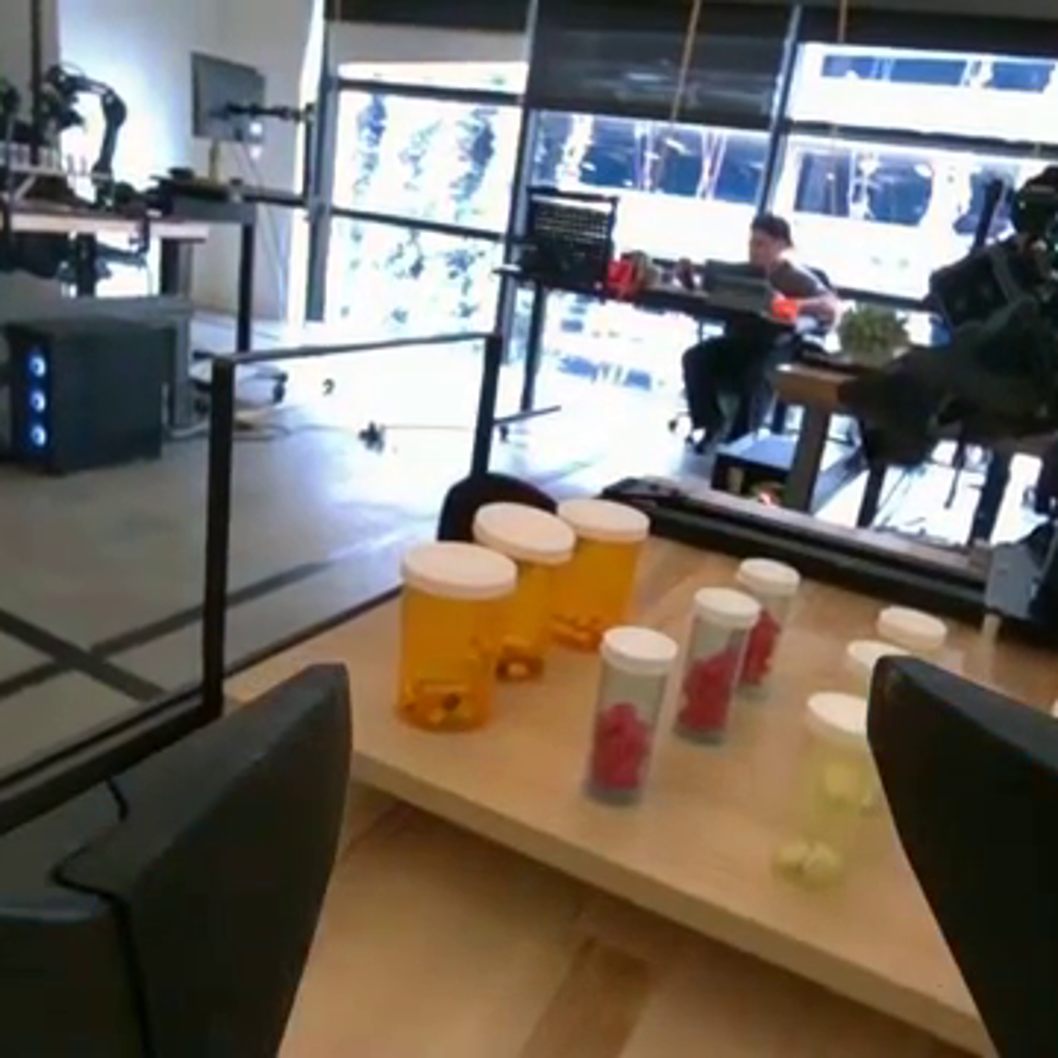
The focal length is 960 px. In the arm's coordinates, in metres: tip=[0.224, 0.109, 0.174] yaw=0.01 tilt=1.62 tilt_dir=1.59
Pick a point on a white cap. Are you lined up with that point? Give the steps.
White cap: pixel (518, 527)
Spot straight below the gripper: below the image
Gap right in the image ≈ -0.003 m
Gap up in the image ≈ 0.307 m
Image right, in the arm's axes = (cos(yaw), sin(yaw)) = (cos(0.01), sin(0.01)) = (1.000, 0.010)
Image up, in the arm's axes = (-sin(yaw), cos(yaw)) = (-0.010, 1.000)
Move = gap right × image right + gap up × image up = -0.003 × (1.000, 0.010) + 0.307 × (-0.010, 1.000) = (-0.006, 0.307) m
New position = tip + move = (0.224, 0.109) + (-0.006, 0.307) = (0.218, 0.416) m
Distance to move = √((-0.006)² + 0.307²) = 0.307 m
Lined up (within 0.02 m)? 0.307 ≥ 0.02, so no
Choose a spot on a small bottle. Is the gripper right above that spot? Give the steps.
Small bottle: pixel (636, 648)
Spot straight below the gripper: below the image
Gap right in the image ≈ 0.038 m
Gap up in the image ≈ 0.197 m
Image right, in the arm's axes = (cos(yaw), sin(yaw)) = (cos(0.01), sin(0.01)) = (1.000, 0.010)
Image up, in the arm's axes = (-sin(yaw), cos(yaw)) = (-0.010, 1.000)
Move = gap right × image right + gap up × image up = 0.038 × (1.000, 0.010) + 0.197 × (-0.010, 1.000) = (0.036, 0.197) m
New position = tip + move = (0.224, 0.109) + (0.036, 0.197) = (0.260, 0.306) m
Distance to move = √(0.036² + 0.197²) = 0.200 m
Lined up (within 0.02 m)? 0.200 ≥ 0.02, so no
